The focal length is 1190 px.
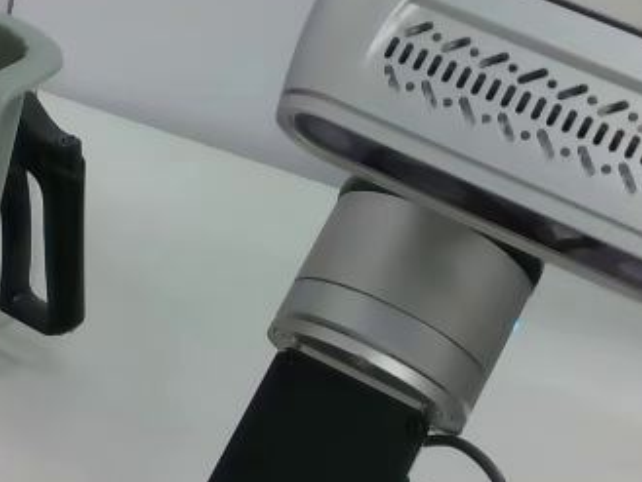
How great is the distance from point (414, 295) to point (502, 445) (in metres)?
0.356

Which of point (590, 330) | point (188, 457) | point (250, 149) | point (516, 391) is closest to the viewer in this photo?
point (188, 457)

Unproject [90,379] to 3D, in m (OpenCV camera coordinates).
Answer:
(-0.108, 0.066, 0.553)

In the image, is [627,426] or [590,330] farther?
[590,330]

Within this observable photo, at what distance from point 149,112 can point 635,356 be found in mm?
414

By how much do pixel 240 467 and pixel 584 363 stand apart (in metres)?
0.503

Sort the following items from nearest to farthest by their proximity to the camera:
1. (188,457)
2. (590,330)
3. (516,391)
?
1. (188,457)
2. (516,391)
3. (590,330)

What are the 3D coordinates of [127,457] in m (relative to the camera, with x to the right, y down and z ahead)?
(-0.082, 0.093, 0.502)

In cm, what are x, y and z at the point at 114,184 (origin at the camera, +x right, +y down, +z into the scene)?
(-14.0, -3.9, 80.0)

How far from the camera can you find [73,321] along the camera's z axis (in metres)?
0.535

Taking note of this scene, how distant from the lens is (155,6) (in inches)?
36.24

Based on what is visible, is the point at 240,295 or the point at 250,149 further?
the point at 250,149

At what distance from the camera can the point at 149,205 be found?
0.780 m

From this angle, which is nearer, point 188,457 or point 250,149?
point 188,457

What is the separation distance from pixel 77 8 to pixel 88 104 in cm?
7.7

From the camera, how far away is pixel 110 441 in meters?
0.509

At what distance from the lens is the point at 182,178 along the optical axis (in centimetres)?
84.7

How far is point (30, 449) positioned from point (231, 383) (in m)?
0.131

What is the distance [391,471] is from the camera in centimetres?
27.9

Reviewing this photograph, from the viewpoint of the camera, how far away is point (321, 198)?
0.895 metres

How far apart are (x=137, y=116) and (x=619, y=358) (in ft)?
1.366

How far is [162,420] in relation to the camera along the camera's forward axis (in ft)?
1.762

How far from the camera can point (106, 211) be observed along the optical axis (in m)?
0.752
